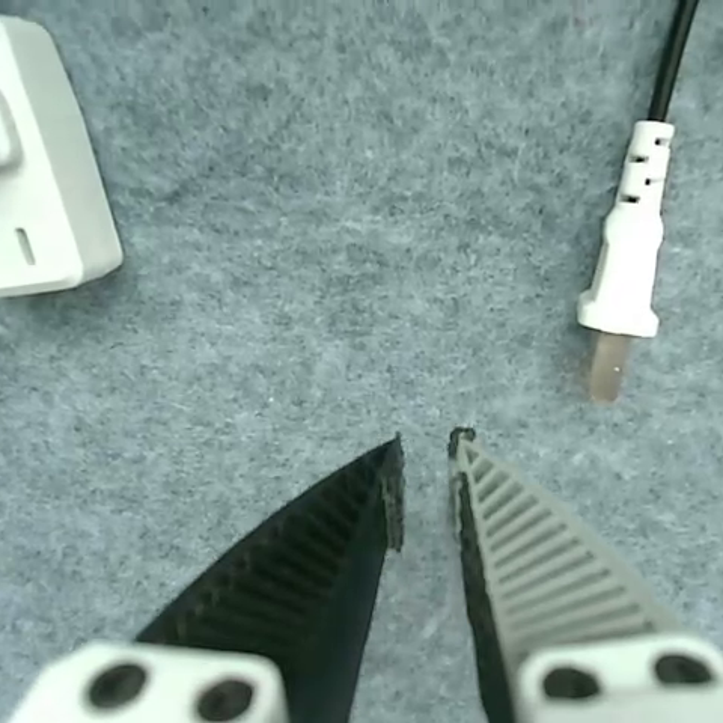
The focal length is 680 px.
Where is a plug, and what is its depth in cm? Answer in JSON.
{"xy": [616, 305], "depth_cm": 12.5}
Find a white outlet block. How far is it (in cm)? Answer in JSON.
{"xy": [27, 222], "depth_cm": 12.5}
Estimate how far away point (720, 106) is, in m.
0.13
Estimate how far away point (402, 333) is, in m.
0.15
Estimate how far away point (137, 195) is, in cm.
14.2
